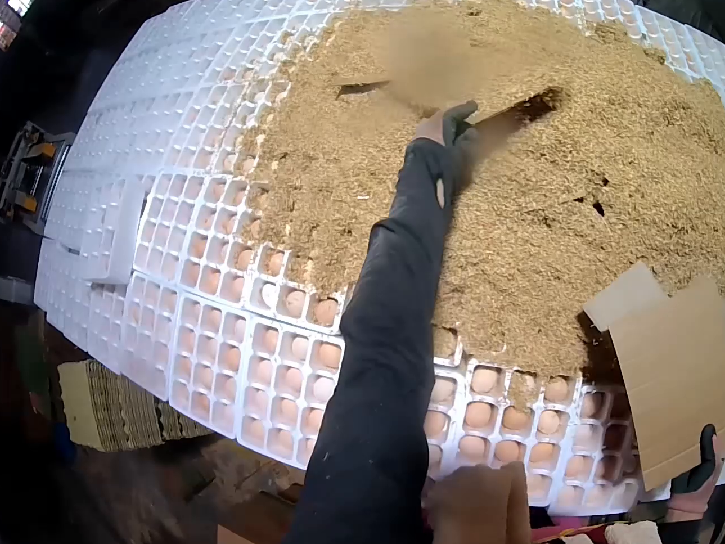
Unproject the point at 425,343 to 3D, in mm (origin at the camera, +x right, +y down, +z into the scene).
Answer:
(55, 64, 303)

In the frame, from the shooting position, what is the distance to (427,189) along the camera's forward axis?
14.10 inches

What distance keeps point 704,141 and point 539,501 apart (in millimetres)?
689

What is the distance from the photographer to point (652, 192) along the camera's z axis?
1.144 ft

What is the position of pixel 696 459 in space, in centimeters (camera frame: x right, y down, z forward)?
(41.0, 26.0, 23.3)

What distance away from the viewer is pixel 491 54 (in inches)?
18.59

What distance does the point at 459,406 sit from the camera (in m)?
0.48

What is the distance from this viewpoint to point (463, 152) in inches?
15.93

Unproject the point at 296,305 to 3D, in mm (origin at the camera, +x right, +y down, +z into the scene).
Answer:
(-111, 56, 570)

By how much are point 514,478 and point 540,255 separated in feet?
1.07

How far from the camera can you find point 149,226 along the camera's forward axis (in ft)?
2.32

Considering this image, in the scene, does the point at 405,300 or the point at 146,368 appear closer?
the point at 405,300

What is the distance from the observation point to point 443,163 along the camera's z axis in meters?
0.36

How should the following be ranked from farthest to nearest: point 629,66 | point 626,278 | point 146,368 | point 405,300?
1. point 146,368
2. point 629,66
3. point 626,278
4. point 405,300

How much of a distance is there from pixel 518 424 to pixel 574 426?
0.308 ft

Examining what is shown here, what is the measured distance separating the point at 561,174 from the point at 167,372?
80.8 cm

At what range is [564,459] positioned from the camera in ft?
1.38

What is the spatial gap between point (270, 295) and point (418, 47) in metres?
0.54

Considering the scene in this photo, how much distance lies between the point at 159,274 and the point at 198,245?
0.12 m

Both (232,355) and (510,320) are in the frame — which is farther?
(232,355)

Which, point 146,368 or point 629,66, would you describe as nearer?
point 629,66

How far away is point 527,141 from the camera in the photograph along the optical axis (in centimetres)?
42.8

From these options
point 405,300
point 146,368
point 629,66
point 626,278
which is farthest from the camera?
point 146,368
